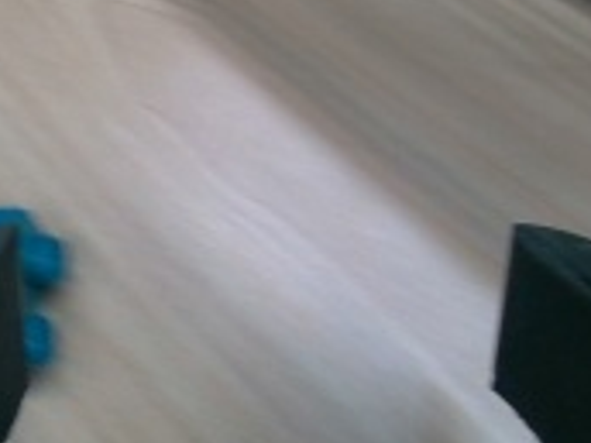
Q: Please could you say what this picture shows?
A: It shows a blurry view between two dark gripper fingers of a pale surface, with part of a blue object at the left edge.
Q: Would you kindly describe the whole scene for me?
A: A blurry close-up shows a pale, streaked surface with a broad whitish band running diagonally across it. A bright blue, knobbly object is partly visible at the left edge. Dark gripper fingers come into view at the lower left and lower right.
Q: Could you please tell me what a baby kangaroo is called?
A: A joey.
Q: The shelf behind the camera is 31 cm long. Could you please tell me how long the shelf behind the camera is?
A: The shelf is 31 cm long.
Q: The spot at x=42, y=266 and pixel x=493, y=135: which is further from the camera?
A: pixel x=493, y=135
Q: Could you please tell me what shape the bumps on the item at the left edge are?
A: The bumps look rounded.
